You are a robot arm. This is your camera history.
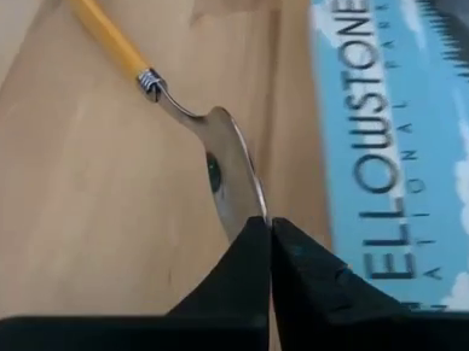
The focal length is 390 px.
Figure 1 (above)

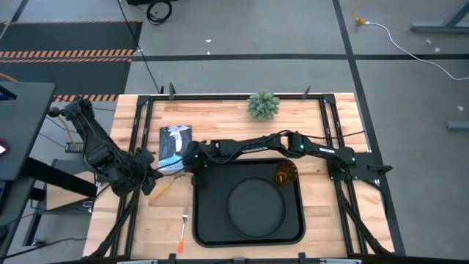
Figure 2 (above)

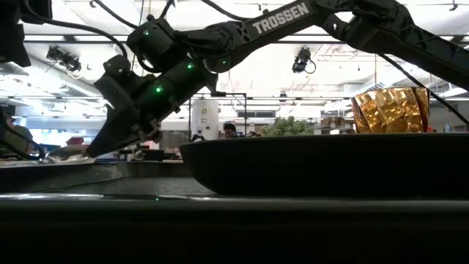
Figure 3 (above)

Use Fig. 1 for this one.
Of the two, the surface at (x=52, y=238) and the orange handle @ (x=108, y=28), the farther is the orange handle @ (x=108, y=28).
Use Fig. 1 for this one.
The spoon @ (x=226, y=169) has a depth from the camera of 6 inches.
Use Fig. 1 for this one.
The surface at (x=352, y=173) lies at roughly 5 inches from the camera.
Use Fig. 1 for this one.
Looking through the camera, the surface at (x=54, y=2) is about 9 inches away.
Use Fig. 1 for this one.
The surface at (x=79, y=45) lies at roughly 8 inches from the camera.
